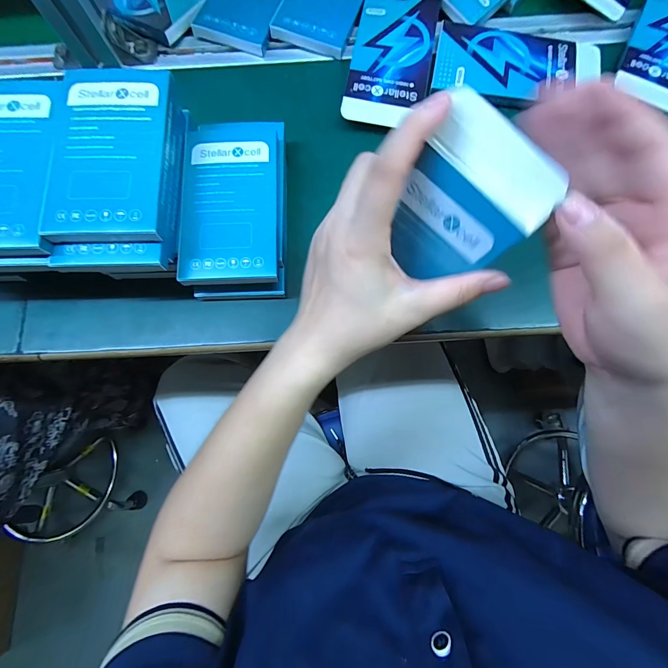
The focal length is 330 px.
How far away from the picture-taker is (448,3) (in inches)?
13.43

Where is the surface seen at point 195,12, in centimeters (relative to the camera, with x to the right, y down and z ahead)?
(-14.4, -33.3, 34.5)

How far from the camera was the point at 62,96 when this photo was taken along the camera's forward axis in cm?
24.6

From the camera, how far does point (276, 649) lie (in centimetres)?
19.2

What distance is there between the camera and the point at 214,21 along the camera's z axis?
0.343 meters

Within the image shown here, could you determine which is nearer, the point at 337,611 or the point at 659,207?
the point at 659,207

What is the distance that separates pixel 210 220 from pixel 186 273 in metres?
0.047

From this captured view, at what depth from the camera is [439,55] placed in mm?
332

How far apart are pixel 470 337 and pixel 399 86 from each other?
0.252 metres

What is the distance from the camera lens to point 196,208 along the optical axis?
0.268 metres

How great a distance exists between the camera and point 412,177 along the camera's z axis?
0.181 m

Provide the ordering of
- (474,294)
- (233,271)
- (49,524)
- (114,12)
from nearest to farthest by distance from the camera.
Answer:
(474,294) < (233,271) < (114,12) < (49,524)

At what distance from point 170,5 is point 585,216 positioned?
1.474 ft

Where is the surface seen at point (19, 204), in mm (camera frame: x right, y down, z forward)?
(-215, -88, 227)

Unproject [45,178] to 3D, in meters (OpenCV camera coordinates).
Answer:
(-0.200, -0.108, 0.231)

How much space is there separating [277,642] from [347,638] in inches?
1.63

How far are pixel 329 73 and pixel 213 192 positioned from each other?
196 mm

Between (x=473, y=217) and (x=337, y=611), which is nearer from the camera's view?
(x=473, y=217)

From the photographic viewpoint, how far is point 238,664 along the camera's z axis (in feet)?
0.600

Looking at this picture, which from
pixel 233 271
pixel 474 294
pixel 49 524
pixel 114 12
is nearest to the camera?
pixel 474 294

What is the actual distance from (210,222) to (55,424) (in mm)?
476

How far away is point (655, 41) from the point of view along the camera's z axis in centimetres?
32.7

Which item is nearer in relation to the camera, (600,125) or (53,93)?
(600,125)
